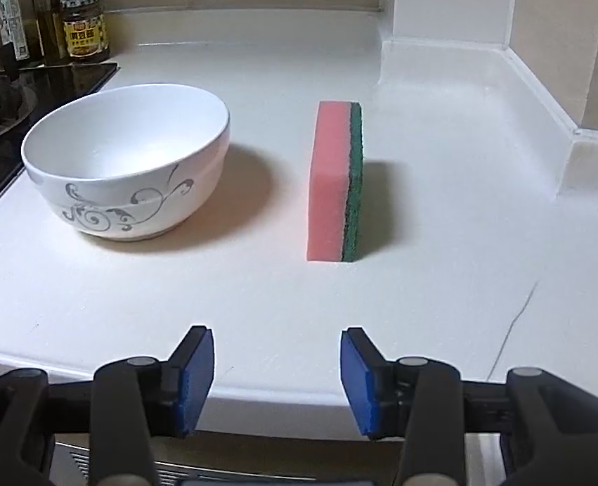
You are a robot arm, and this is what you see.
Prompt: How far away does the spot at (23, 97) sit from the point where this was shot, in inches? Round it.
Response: 23 in.

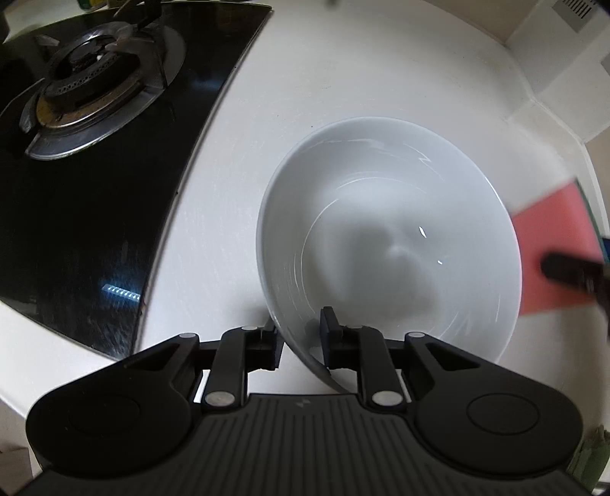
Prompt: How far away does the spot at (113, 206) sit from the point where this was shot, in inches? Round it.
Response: 8 in.

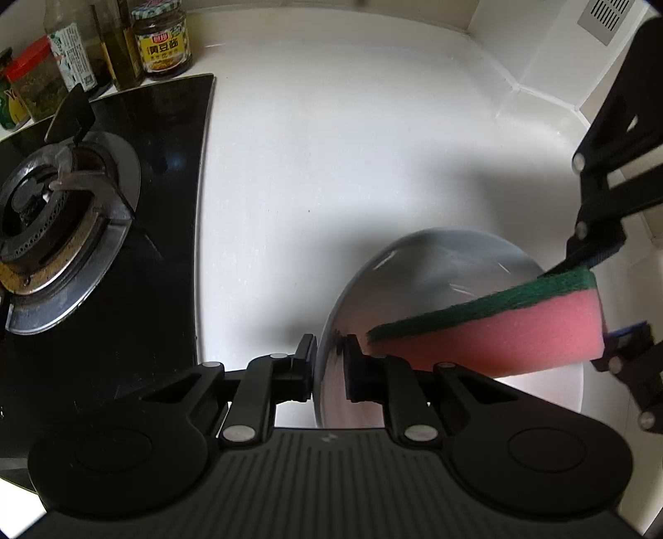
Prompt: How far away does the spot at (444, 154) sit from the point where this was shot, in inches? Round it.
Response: 11 in.

